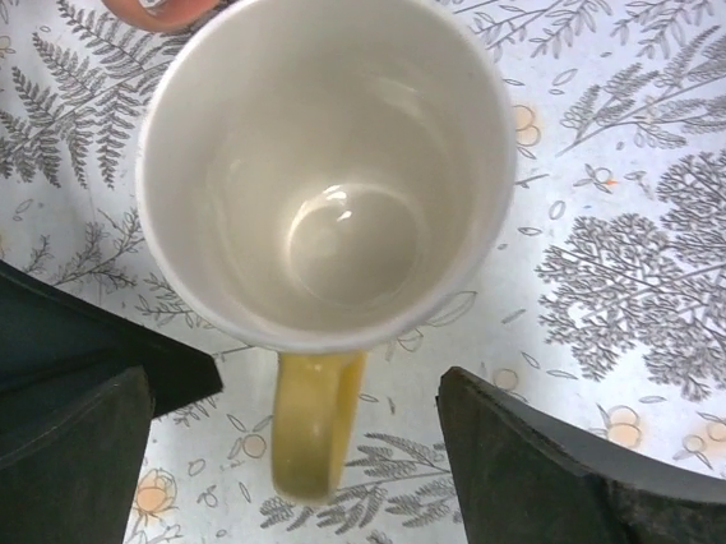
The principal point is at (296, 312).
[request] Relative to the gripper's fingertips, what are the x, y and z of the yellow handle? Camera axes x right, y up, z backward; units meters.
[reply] (0.006, 0.003, 0.027)
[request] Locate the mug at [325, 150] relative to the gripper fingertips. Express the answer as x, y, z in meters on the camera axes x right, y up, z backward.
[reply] (0.011, 0.076, -0.046)
